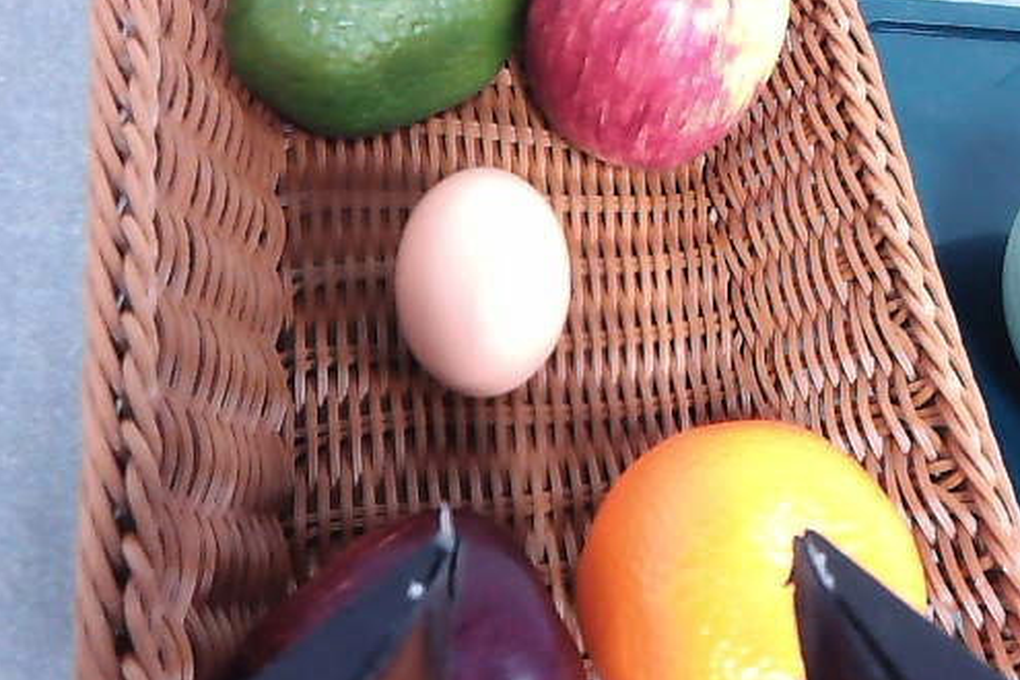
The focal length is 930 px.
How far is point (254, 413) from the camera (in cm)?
21.8
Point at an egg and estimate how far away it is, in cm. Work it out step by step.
Pixel: (483, 283)
Edges: (482, 167), (482, 396)
Span in the image = 396 - 167 = 229 px
Physical span: about 5.7 cm
Distance = focal length * physical span / span in the image = 930 * 5.7 / 229 = 23.1 cm
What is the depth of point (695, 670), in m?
0.189
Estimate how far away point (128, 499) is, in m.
0.169
